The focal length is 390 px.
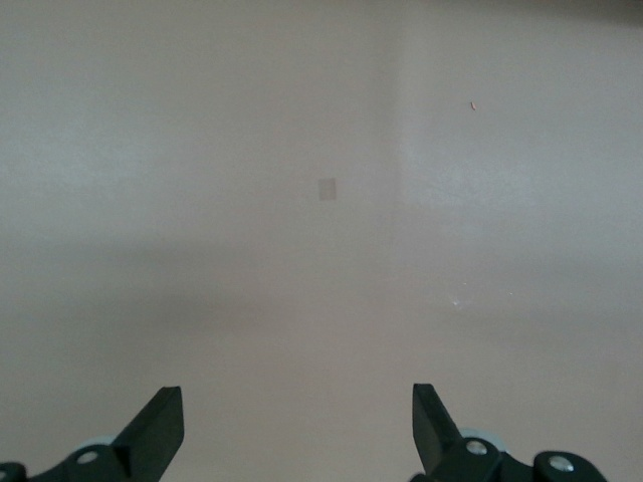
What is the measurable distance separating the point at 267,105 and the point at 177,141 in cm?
13.0

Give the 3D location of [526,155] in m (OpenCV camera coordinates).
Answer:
(0.280, -0.125, 0.536)

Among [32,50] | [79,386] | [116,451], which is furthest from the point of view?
[79,386]

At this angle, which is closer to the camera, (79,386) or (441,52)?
(441,52)

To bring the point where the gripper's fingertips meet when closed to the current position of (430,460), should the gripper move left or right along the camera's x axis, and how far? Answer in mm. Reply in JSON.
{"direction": "right", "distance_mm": 46}

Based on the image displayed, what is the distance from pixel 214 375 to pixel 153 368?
0.088 metres

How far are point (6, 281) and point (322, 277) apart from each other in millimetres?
434

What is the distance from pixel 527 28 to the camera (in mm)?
516

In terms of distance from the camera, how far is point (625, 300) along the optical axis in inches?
22.25

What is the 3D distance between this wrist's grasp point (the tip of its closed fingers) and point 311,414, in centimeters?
44.8

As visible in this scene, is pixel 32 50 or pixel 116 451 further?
pixel 32 50

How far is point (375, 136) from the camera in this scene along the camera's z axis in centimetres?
52.6

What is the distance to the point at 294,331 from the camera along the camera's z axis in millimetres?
555

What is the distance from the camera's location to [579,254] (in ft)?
1.821

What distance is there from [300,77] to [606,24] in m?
0.416

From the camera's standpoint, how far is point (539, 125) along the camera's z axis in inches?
20.94

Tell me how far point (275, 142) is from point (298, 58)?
0.369 feet

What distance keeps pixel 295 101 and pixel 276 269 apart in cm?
22.8

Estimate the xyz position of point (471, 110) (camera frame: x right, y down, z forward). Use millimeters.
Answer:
(200, -183, 527)

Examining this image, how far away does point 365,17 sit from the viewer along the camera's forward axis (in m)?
0.508

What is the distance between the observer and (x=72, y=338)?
54.4 centimetres

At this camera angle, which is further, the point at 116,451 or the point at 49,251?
the point at 49,251

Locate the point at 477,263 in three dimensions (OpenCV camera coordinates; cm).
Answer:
(21.8, 2.6, 55.2)

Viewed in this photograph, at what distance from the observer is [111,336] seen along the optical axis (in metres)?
0.546

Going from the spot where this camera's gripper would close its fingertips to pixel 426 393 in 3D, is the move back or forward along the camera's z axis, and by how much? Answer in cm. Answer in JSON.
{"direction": "back", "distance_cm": 2.9}

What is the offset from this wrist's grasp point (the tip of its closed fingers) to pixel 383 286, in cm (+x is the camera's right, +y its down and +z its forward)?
(9.3, -0.4, 38.8)

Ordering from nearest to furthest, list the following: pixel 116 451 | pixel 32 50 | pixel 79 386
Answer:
1. pixel 116 451
2. pixel 32 50
3. pixel 79 386
